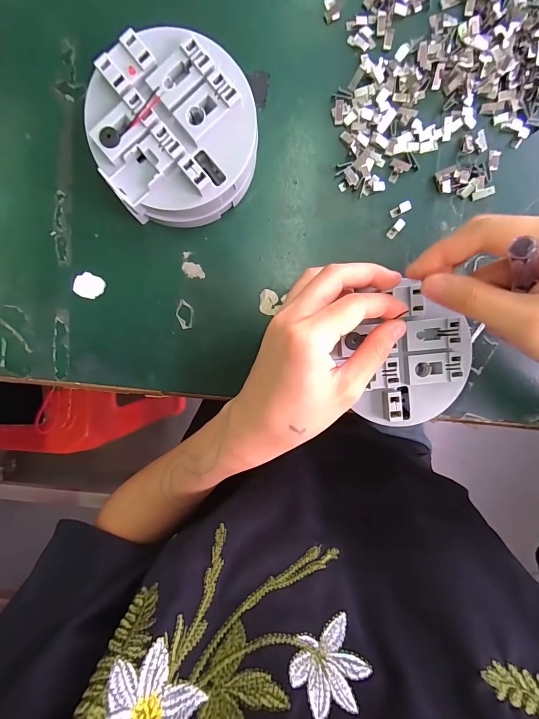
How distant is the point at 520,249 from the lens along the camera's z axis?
0.508 ft

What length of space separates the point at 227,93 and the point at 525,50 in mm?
210

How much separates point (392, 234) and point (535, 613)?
0.252 metres

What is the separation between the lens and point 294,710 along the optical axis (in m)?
0.149

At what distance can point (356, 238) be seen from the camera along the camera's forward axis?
0.254m

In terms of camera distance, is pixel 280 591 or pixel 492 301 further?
pixel 280 591

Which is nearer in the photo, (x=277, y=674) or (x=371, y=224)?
(x=277, y=674)

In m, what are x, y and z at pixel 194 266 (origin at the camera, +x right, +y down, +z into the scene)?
(-0.055, -0.067, 0.249)

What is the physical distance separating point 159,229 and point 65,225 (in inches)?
2.57

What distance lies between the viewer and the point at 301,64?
242 mm

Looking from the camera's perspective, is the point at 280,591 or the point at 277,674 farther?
the point at 280,591

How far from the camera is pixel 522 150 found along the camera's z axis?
25.0cm

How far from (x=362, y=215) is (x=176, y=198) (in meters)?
0.132

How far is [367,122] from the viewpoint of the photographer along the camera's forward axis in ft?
0.794

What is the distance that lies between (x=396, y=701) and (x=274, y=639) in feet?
0.197

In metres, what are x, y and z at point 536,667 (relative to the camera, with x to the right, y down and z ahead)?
(0.136, 0.157, 0.175)

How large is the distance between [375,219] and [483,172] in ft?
0.271

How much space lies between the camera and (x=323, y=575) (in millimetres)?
206

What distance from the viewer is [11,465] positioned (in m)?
1.017

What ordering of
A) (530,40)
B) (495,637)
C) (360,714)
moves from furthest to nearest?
(530,40), (495,637), (360,714)

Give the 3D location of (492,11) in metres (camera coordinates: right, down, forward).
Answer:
(0.155, -0.240, 0.237)

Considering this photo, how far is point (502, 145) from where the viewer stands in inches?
9.83

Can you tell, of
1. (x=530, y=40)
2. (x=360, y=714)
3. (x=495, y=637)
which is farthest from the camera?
(x=530, y=40)
